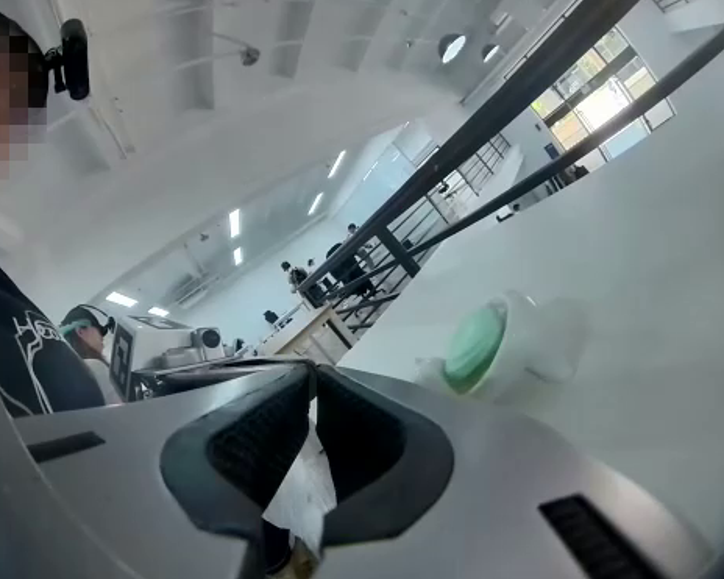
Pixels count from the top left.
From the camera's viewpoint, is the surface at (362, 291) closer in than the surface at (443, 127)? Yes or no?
Yes

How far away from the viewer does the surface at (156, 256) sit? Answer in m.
2.22 metres

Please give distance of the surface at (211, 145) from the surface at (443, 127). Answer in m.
6.23 metres

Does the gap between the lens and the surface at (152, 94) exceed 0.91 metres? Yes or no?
Yes

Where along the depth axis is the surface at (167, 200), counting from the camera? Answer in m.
2.21 metres

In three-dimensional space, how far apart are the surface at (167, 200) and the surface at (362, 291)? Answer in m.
3.43 metres

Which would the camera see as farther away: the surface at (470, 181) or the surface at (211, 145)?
The surface at (470, 181)

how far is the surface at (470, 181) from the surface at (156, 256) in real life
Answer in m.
6.52 metres

